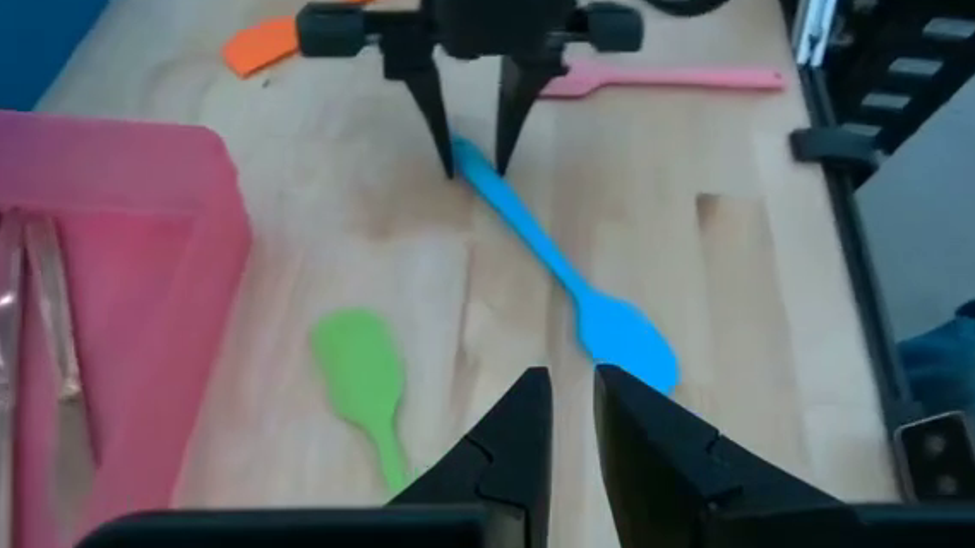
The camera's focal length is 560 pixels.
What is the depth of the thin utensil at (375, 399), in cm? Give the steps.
Real size ~ 3.3 cm
Edge pixels: (339, 412), (402, 390)
Apparent size = sqrt((402 - 339)**2 + (412 - 390)**2) = 67 px
Depth = focal length * real size / apparent size = 560 * 3.3 / 67 = 27.6 cm
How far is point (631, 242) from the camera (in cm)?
34.1
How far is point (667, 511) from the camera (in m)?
0.068
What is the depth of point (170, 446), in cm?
25.2
